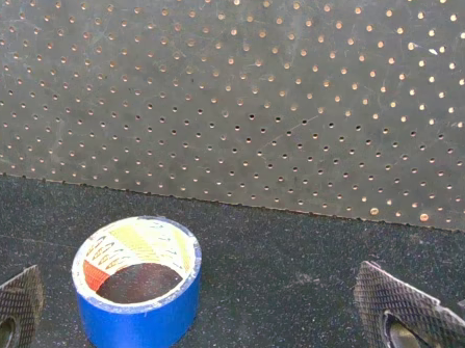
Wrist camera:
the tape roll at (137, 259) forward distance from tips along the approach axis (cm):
15
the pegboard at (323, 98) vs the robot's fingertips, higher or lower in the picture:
higher
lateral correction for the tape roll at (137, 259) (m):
0.06 to the left
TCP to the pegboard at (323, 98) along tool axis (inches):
9
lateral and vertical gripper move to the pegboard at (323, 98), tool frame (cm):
11 to the right, 2 down
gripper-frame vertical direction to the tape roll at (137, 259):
down
